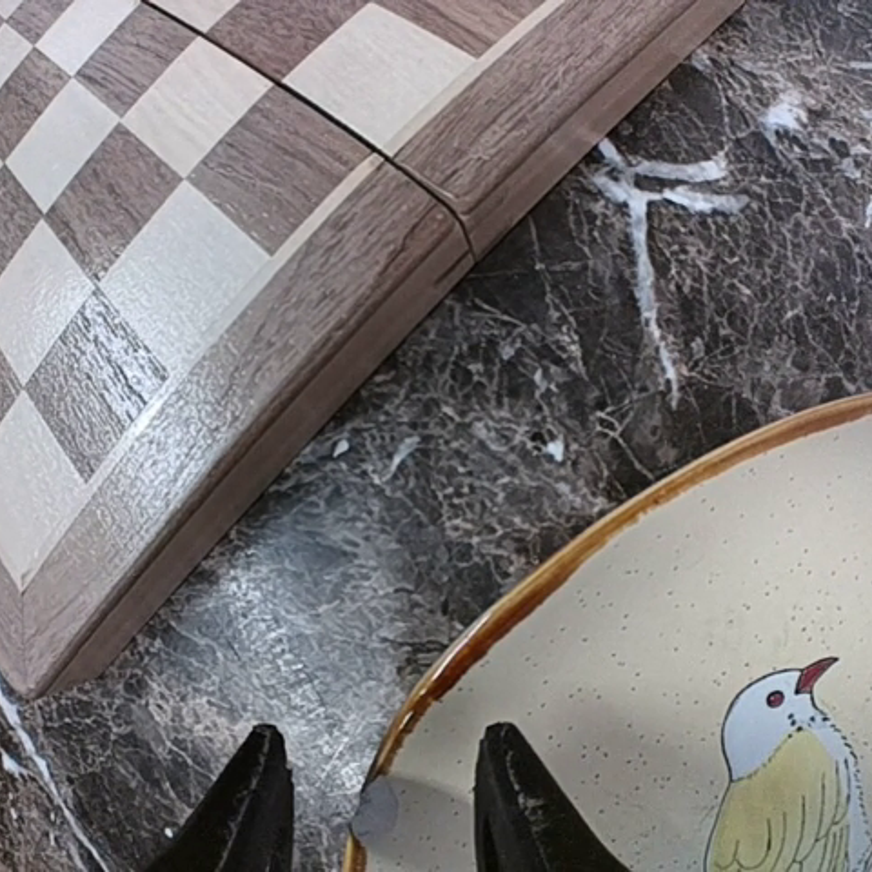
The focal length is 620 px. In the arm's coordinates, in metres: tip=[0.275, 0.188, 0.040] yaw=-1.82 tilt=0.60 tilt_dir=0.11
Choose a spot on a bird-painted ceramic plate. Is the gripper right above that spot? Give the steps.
Bird-painted ceramic plate: at (633, 618)
Spot straight below the gripper: (389, 744)
Error right in the picture: about 0.041 m
Error up in the picture: about 0.021 m
Picture right, in the arm's axes = (cos(yaw), sin(yaw)) = (cos(-1.82), sin(-1.82)) = (-0.247, -0.969)
Picture up, in the arm's axes = (-sin(yaw), cos(yaw)) = (0.969, -0.247)
Move = error right * picture right + error up * picture up = 0.041 * (-0.247, -0.969) + 0.021 * (0.969, -0.247) = (0.010, -0.045) m
Target = tip + move = (0.275, 0.188) + (0.010, -0.045) = (0.285, 0.143) m
Length of the move = sqrt(0.010^2 + (-0.045)^2) = 0.046 m
Lined up (within 0.02 m)? 0.046 >= 0.02, so no
